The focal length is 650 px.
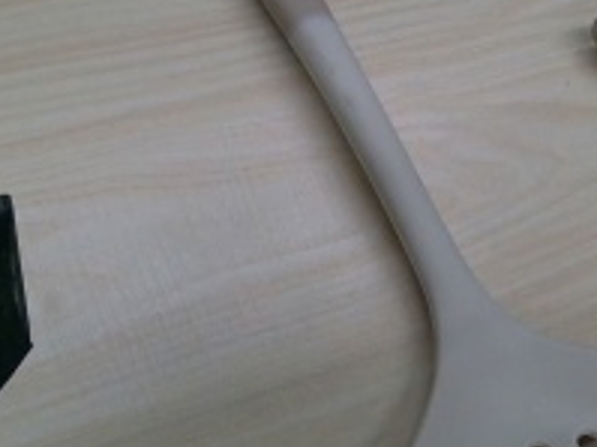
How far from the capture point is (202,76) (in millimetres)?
212

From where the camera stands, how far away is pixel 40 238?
0.607ft

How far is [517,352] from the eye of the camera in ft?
0.563

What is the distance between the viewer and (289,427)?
0.168 metres

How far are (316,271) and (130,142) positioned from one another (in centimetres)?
7.0

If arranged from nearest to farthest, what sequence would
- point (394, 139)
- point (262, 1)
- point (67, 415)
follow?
point (67, 415)
point (394, 139)
point (262, 1)

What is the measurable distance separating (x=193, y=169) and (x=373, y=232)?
0.057 m

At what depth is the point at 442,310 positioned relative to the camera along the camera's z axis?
0.569 feet

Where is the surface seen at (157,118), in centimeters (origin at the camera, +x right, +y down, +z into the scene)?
(-4.4, -3.3, 20.5)

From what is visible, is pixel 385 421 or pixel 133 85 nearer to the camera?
pixel 385 421

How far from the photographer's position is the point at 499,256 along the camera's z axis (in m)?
0.193

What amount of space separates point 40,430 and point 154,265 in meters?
0.051

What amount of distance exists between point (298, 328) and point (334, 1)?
0.120m

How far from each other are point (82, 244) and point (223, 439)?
6.8 centimetres

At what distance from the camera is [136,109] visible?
0.674 ft

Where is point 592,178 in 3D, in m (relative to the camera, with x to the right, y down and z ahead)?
(0.093, -0.014, 0.207)

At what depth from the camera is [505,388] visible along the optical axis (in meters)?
0.168

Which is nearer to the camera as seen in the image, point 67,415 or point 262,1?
point 67,415

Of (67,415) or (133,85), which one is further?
(133,85)

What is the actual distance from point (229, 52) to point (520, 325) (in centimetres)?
12.6

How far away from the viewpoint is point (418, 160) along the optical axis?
0.672 ft

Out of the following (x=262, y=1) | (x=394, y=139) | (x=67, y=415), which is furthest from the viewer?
(x=262, y=1)

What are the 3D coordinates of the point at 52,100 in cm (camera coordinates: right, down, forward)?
(-7.8, -3.9, 20.5)
